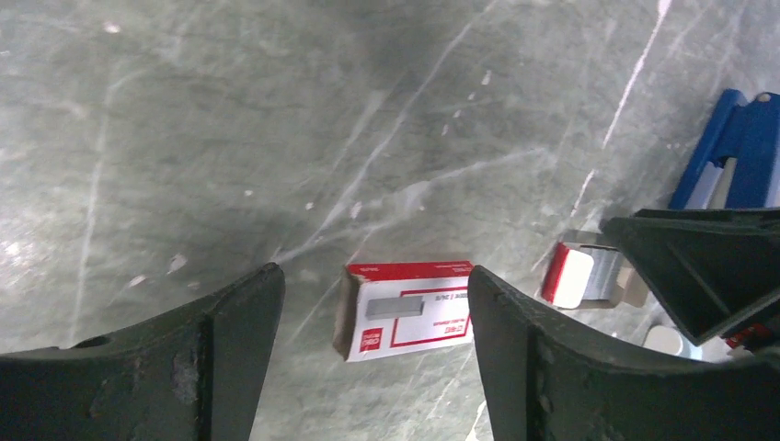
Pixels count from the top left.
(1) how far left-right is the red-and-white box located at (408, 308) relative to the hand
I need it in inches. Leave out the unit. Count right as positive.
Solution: +0.6
